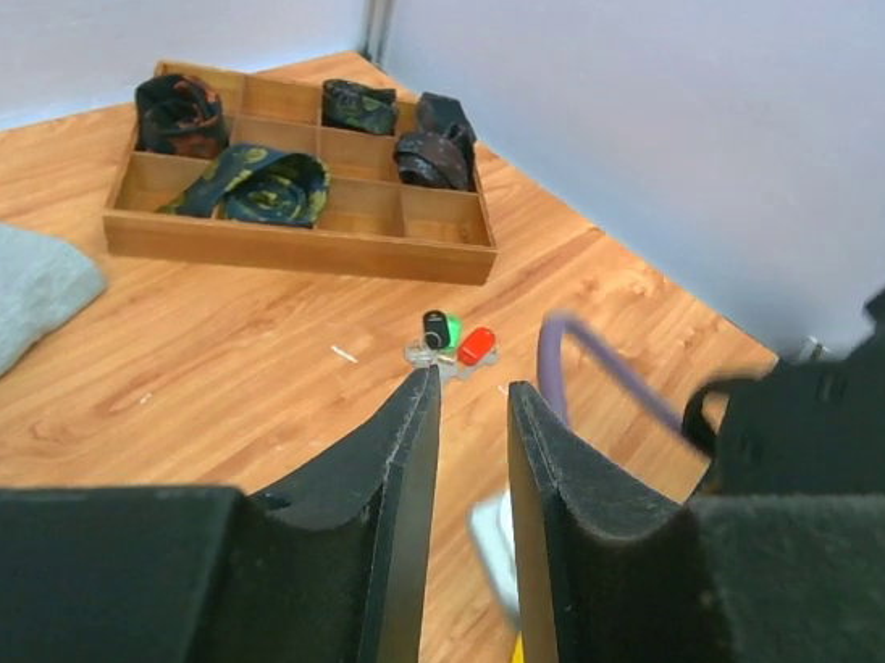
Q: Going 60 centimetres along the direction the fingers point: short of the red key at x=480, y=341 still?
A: Nope
